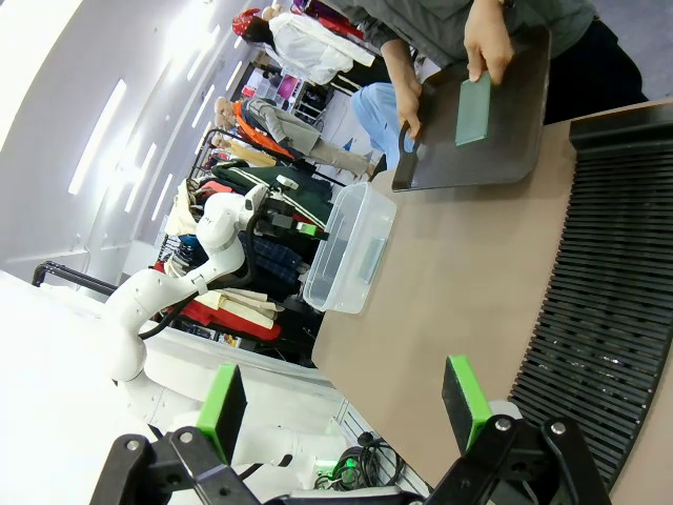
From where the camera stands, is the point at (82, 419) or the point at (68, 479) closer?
point at (68, 479)

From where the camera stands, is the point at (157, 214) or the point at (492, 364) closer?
point at (492, 364)

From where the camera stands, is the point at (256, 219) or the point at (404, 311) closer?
point at (404, 311)

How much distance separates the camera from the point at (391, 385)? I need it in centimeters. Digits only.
69.0

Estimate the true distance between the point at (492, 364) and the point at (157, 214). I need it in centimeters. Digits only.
529.7

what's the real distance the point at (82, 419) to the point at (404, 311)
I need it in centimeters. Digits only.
128.2

